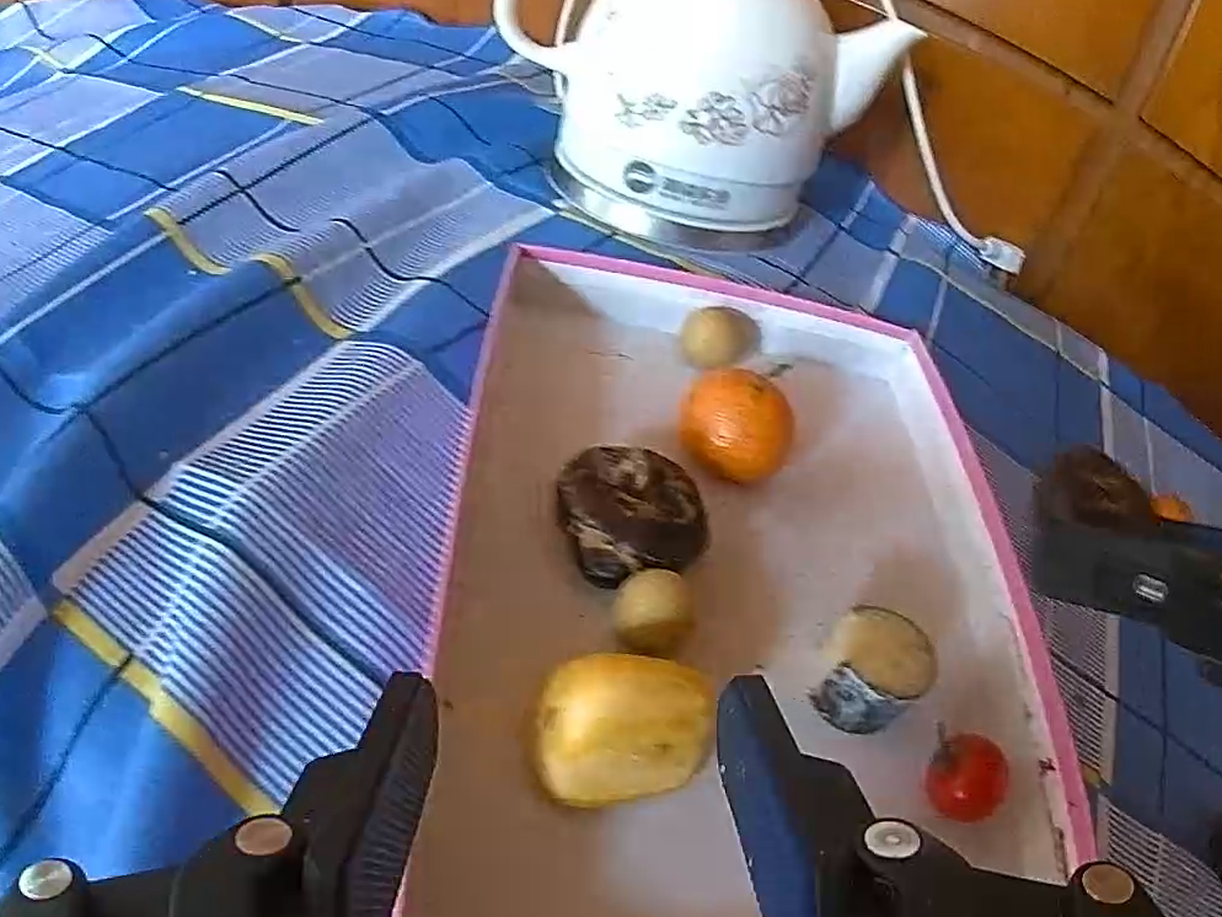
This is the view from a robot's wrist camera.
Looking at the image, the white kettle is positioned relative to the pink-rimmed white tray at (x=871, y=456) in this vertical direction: up.
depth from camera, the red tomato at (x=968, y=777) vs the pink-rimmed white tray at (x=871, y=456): closer
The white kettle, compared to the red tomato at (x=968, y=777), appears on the left side in the image.
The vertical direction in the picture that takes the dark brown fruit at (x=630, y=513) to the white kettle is up.
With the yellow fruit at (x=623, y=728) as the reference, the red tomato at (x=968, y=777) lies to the right in the picture.
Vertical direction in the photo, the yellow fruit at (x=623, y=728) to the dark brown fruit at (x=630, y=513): up.
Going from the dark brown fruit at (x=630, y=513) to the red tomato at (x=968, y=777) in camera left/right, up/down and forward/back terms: 3.7 in right, 2.9 in down and 1.5 in back.
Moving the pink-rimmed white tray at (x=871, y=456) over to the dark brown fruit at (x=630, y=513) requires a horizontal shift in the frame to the left.
